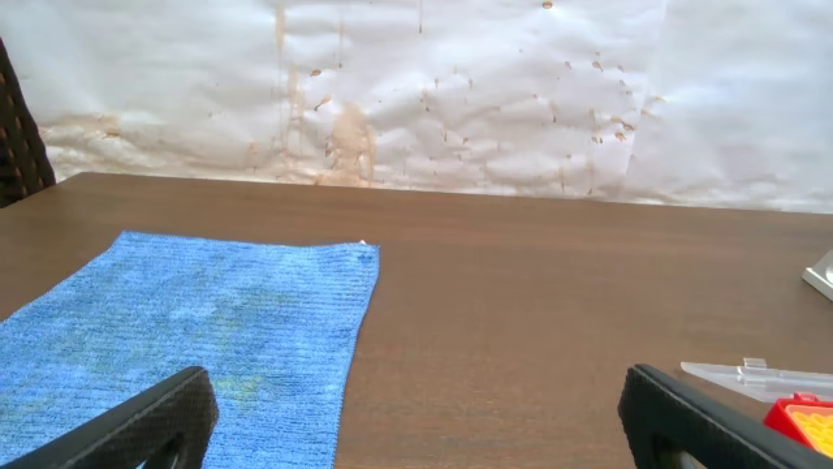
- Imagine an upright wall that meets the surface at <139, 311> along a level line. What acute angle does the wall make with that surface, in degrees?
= 89
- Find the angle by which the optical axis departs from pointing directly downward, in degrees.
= 61
